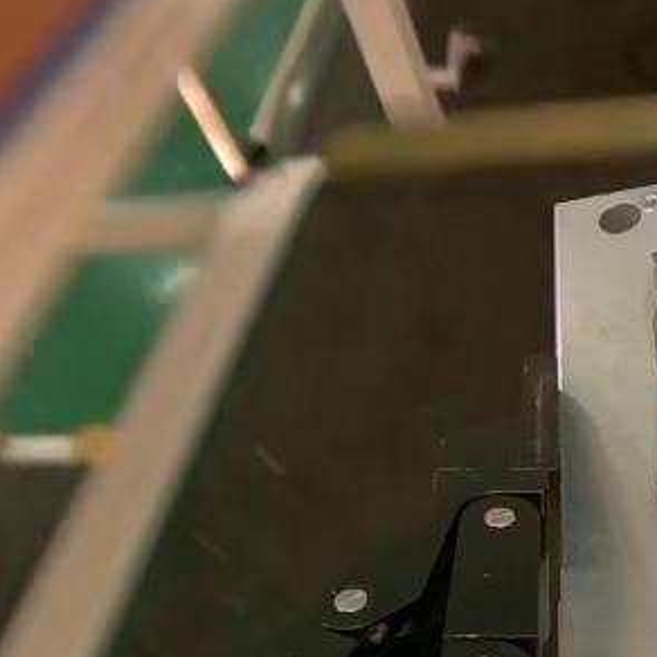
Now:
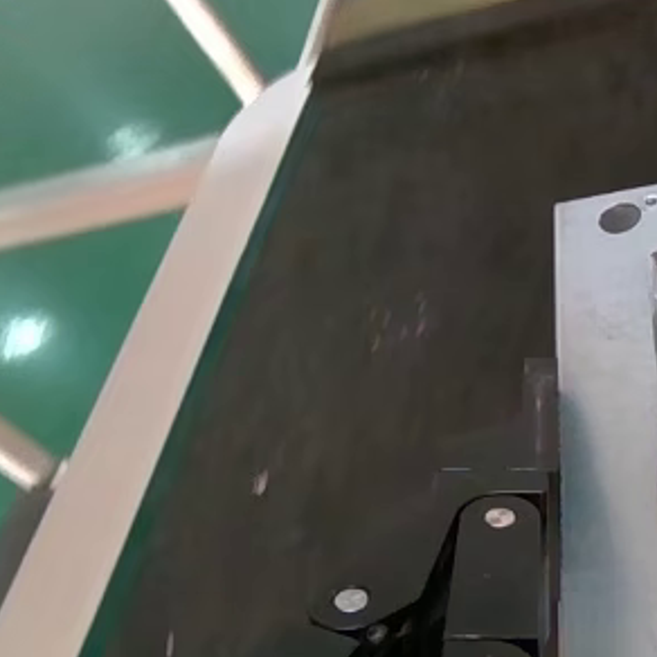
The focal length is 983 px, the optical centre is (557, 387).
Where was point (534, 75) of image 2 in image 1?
[466, 217]
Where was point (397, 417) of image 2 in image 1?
[360, 432]
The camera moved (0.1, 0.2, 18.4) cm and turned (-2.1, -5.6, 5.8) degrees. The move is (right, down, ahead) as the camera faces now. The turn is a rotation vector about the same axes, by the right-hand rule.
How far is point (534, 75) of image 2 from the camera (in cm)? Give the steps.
Same point in image 1: (466, 217)
Lens distortion: small
Without the rotation = (466, 217) rotated by (2.1, 5.6, -5.8) degrees = (543, 186)
Parallax in y = 186 - 75 = 111 px
Pixels from centre = 186 - 387 = -201 px
Depth = (focal length * move down - pixels from centre * move ahead) / parallax = (983 * 0.2 - (-201) * 18.4) / 111 = (196.6 - (-3698.4)) / 111 = 3895 / 111 = 35.1 cm
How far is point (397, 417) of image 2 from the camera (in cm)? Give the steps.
Same point in image 1: (360, 432)
Lens distortion: small
Without the rotation = (360, 432) rotated by (2.1, 5.6, -5.8) degrees = (462, 410)
Parallax in x = 462 - 397 = 65 px
Pixels from centre = 462 - 557 = -95 px
Depth = (focal length * move right - pixels from centre * move ahead) / parallax = (983 * 0.1 - (-95) * 18.4) / 65 = (98.3 - (-1748)) / 65 = 1846.3 / 65 = 28.4 cm
